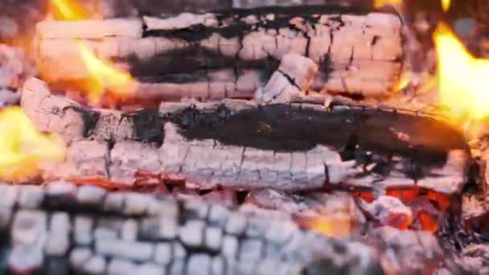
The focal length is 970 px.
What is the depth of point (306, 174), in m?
0.690
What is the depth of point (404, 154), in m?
0.701
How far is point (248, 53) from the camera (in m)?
0.789
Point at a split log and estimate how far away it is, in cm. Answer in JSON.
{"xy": [252, 143], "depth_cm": 70.2}
